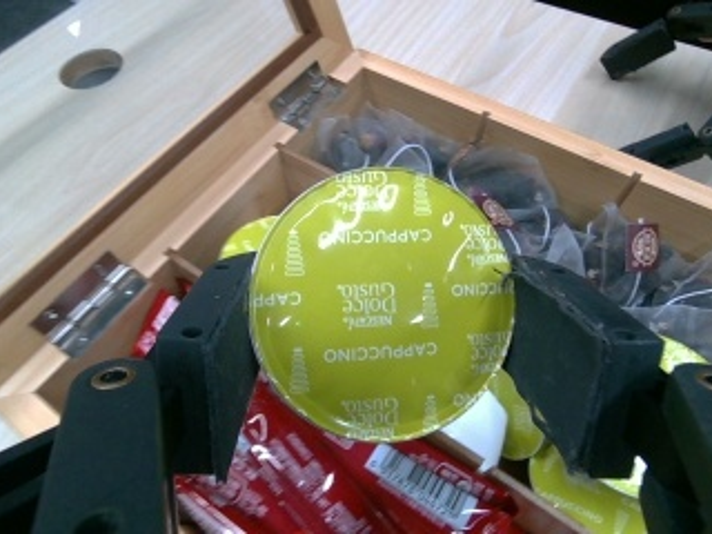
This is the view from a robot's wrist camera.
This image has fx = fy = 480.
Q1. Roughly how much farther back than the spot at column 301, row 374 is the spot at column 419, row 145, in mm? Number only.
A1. 152

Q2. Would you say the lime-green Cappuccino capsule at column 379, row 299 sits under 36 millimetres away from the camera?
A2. No

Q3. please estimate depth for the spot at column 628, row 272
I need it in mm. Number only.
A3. 209

